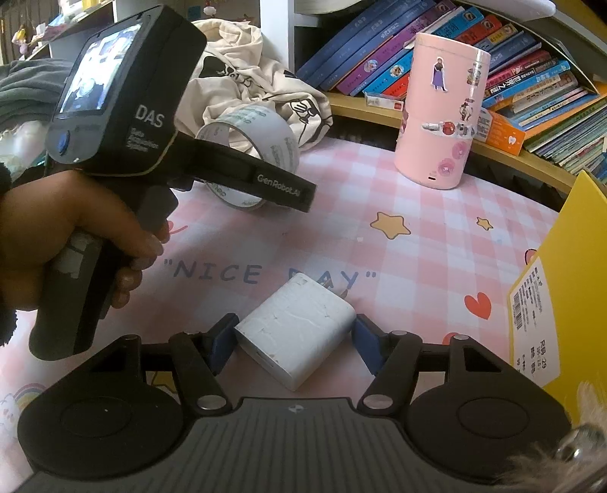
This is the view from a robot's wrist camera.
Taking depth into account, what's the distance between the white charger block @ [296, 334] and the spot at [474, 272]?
17.0 centimetres or so.
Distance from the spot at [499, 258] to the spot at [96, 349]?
Straight line: 33.3 centimetres.
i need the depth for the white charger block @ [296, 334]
Around 12.3 centimetres.
